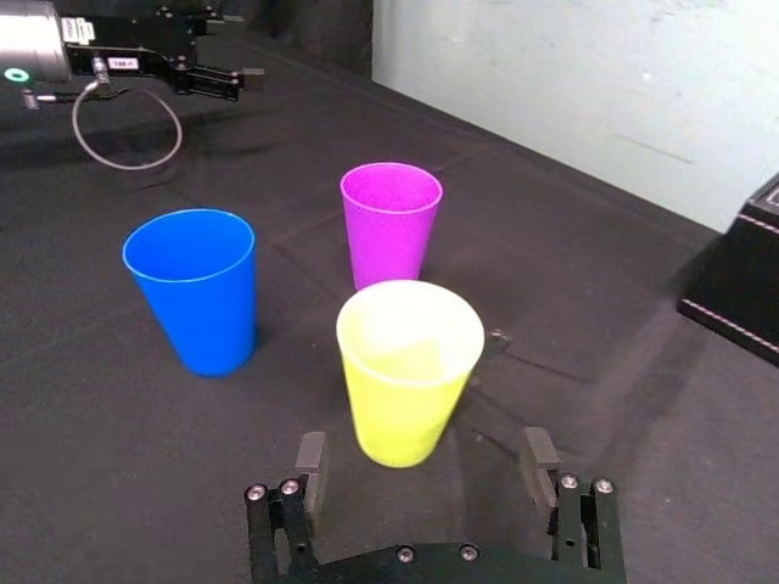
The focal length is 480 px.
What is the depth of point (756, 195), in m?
0.30
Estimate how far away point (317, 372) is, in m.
0.29
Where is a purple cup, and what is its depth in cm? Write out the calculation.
Location: (390, 224)
Endpoints: (346, 229), (434, 217)
Apparent size = sqrt((434 - 346)^2 + (229 - 217)^2) = 89 px
Real size: about 5.6 cm
Depth = focal length * real size / apparent size = 480 * 5.6 / 89 = 30.2 cm
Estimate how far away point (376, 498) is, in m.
0.23
